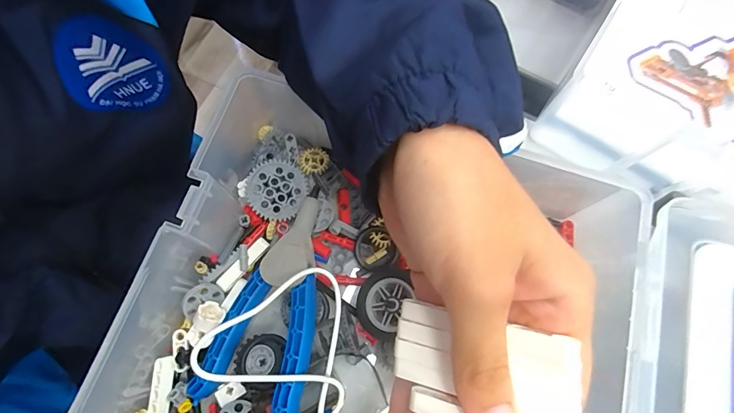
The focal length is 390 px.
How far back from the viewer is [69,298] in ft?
0.943

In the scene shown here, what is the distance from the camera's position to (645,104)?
285mm

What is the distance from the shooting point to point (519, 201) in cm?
13.5

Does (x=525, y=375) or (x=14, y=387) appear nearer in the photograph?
(x=525, y=375)

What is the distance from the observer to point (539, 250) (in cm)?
13.1

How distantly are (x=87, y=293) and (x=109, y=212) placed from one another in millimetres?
78

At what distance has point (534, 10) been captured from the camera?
328 mm

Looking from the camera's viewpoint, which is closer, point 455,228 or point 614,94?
point 455,228

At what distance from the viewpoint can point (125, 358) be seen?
226 mm

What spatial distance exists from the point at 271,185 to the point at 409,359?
0.141 m

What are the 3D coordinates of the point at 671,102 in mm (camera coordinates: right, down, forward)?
(221, -76, 286)

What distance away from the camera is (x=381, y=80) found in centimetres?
14.8

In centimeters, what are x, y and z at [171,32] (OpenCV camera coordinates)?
(-13.6, -12.2, 27.4)

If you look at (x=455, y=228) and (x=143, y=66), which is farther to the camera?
(x=143, y=66)

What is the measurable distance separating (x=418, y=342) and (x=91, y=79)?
270 millimetres

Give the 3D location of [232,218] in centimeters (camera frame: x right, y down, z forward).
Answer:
(-8.6, 0.8, 25.1)

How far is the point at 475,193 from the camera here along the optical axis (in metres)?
0.128

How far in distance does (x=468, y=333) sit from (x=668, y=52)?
0.305 metres

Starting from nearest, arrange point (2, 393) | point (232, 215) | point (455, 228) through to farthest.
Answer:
1. point (455, 228)
2. point (232, 215)
3. point (2, 393)

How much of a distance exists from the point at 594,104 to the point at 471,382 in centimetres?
24.0

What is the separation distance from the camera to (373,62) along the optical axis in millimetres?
152

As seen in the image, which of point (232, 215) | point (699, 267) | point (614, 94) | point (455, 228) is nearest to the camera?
point (455, 228)
